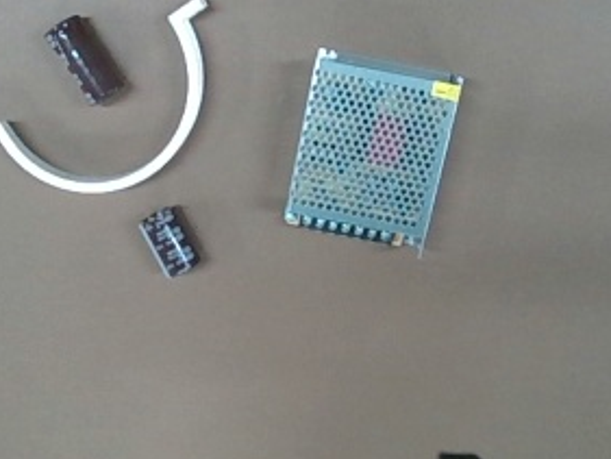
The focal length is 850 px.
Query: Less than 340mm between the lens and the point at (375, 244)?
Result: no
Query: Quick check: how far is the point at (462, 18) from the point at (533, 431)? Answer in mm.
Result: Around 322mm.
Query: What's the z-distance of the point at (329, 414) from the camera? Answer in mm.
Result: It's 674mm away.
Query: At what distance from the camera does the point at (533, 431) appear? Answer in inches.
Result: The camera is 27in from the point at (533, 431).
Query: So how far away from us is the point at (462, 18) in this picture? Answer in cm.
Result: About 60cm.
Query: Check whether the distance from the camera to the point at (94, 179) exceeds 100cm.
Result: no
